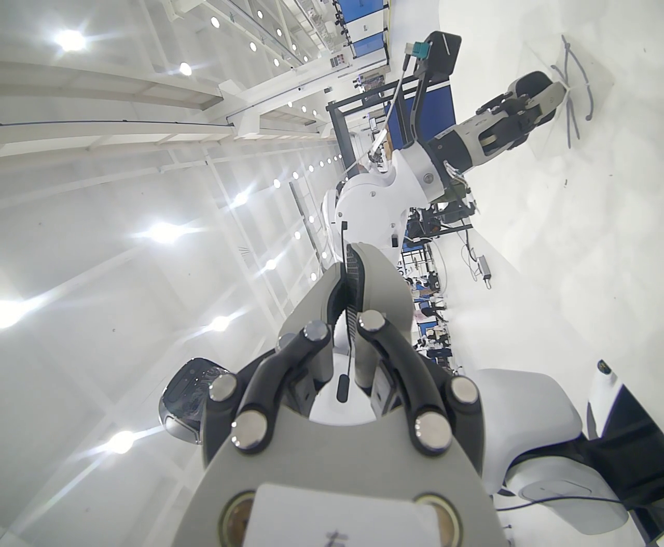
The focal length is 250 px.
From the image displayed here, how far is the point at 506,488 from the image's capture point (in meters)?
0.460

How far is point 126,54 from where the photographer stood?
2931mm

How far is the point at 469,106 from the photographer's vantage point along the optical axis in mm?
569

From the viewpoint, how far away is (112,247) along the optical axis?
2.997 meters

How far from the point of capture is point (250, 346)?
4498 millimetres

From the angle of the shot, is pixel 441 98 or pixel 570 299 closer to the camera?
pixel 570 299

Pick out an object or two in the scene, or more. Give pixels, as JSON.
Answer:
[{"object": "thin black zip tie", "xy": [350, 341]}]

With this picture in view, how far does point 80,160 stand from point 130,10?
2.211 metres

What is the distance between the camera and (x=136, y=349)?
3.109 metres

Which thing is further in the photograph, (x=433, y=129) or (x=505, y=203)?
(x=433, y=129)

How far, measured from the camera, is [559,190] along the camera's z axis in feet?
1.040

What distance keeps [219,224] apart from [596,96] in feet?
15.839

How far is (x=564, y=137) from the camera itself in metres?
0.282

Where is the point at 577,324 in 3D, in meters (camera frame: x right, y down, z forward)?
(0.329, 0.090, 0.338)

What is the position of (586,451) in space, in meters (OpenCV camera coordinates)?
(0.468, 0.369, 0.436)

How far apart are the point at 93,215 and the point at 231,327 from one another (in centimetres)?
253.3

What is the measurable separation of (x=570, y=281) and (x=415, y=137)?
0.947 ft

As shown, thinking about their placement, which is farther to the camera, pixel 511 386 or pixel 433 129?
pixel 433 129
